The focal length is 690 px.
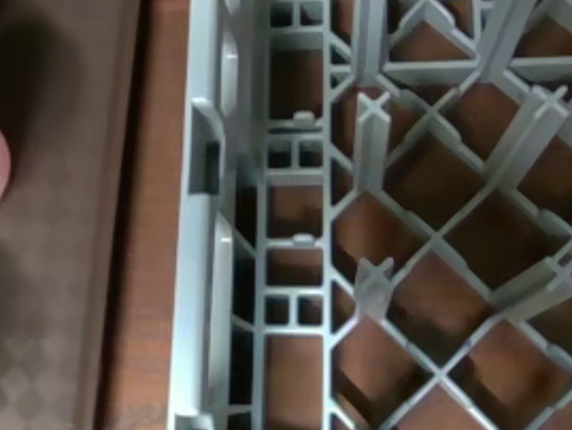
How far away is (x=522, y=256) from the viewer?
29.4 cm

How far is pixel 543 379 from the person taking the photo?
0.28m

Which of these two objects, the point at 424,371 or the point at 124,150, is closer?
the point at 424,371

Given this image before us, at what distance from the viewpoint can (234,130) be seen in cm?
25.0

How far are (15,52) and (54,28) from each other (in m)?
0.02

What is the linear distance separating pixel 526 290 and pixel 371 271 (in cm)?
6.0

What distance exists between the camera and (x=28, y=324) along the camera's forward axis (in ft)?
1.00

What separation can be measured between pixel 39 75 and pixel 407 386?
22.7 cm

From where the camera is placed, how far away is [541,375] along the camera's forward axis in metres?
0.28

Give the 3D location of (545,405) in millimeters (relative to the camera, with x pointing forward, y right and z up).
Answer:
(280, 103, -76)

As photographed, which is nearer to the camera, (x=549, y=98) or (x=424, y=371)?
(x=549, y=98)

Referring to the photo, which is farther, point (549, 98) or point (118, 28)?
point (118, 28)

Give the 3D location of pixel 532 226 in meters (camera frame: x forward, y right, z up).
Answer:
(0.296, 0.102, -0.005)

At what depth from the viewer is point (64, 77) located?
0.34 meters

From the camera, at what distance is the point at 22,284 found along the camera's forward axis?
0.31 metres

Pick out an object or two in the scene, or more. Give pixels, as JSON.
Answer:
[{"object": "rack", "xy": [522, 182]}]

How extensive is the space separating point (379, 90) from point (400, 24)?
0.03 m

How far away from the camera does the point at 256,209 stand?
294 millimetres
